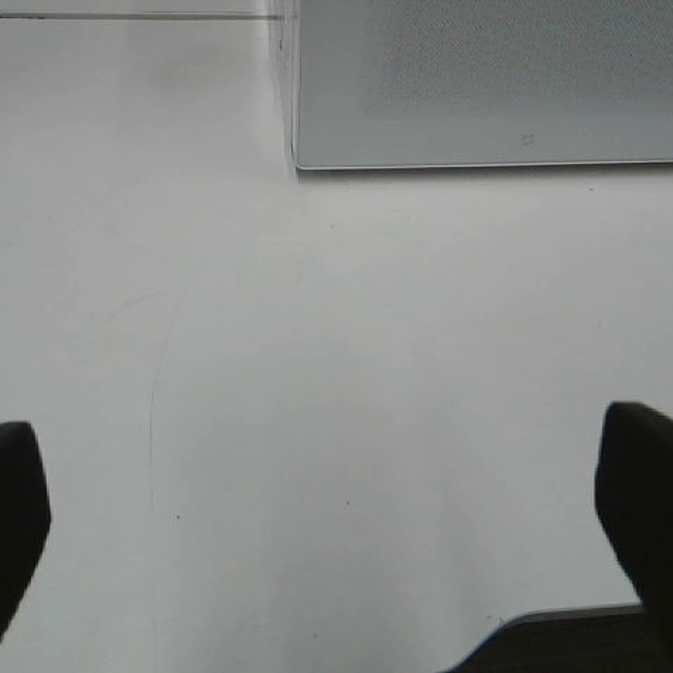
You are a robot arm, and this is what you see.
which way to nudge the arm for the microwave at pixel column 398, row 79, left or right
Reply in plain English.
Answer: Right, no doubt.
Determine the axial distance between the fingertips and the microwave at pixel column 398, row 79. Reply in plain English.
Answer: 40.6 centimetres forward.
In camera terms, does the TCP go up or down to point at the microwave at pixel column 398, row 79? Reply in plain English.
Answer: Up from the camera's view.
